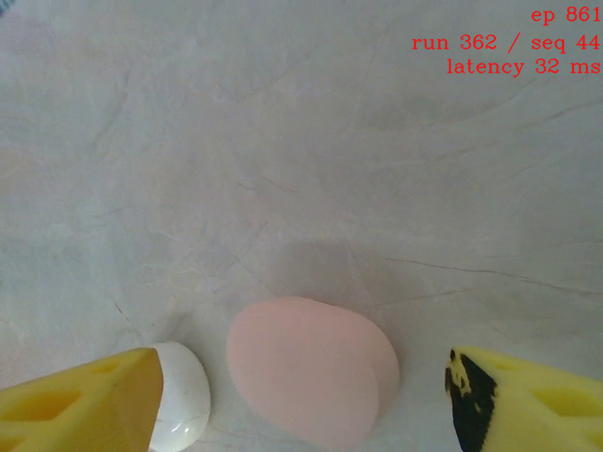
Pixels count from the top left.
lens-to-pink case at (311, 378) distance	0.11 metres
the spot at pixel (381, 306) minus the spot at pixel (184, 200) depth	-0.06 metres
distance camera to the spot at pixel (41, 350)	0.28 metres
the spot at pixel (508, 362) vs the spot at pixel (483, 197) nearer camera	The spot at pixel (508, 362)
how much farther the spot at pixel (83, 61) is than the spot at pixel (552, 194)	0.15 metres
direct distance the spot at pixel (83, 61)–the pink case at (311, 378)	0.25 metres
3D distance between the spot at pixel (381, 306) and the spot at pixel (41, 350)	0.28 metres
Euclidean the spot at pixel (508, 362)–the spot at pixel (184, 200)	0.15 metres
